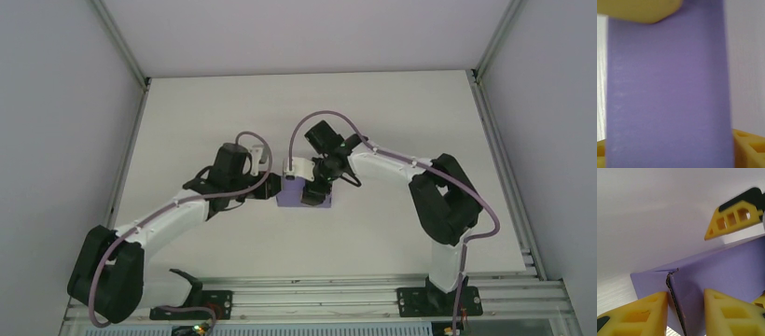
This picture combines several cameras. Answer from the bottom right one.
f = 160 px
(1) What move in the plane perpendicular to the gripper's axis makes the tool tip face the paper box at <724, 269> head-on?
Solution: 2.8 centimetres right and 0.8 centimetres up in the end effector's frame.
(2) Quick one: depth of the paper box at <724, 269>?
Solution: Roughly 10.6 centimetres from the viewpoint.
